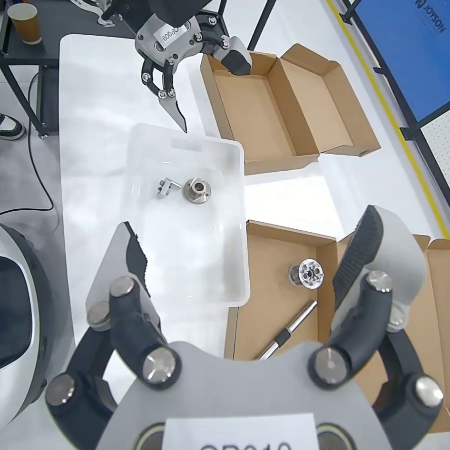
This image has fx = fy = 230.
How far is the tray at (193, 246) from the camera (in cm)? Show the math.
Real size: about 31.1 cm
Opposite edges: (179, 131), (187, 306)
Apparent size = sqrt((187 - 179)^2 + (306 - 131)^2) = 175 px
Distance from the camera = focal length * real size / apparent size = 230 * 31.1 / 175 = 40.9 cm
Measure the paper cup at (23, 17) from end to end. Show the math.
Real size: about 10.6 cm
Opposite edges: (21, 3), (27, 43)
Apparent size = sqrt((27 - 21)^2 + (43 - 3)^2) = 40 px
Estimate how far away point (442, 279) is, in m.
0.462
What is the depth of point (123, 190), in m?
0.423
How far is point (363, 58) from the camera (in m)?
2.094
